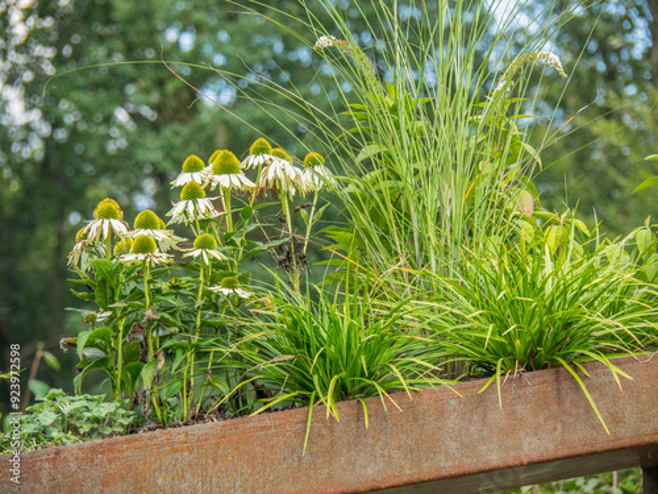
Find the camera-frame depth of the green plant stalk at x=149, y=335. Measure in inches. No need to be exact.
~62 in
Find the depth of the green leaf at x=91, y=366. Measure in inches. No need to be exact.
~62 in
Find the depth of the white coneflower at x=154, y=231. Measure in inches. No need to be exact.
~63 in
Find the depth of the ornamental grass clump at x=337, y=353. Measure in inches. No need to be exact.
~59 in
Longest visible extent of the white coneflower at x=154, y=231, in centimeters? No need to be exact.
~9 cm
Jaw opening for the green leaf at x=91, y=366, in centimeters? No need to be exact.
~4 cm
